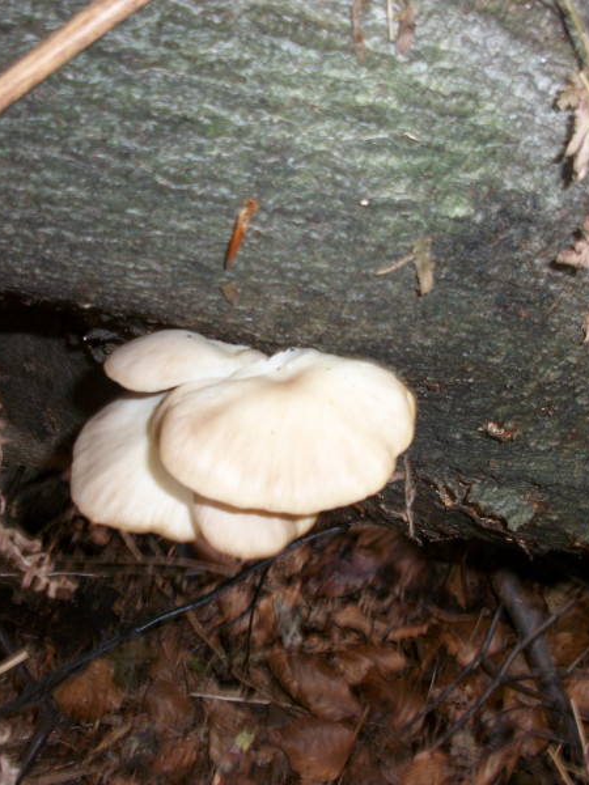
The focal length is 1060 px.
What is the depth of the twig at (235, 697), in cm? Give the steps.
Endpoints: (190, 693), (270, 702)
Real size ≈ 4.9 cm
Size in the image = √((270 - 190)² + (702 - 693)²) = 81 px
Depth = focal length × real size / size in the image = 1060 × 4.9 / 81 = 64.1 cm
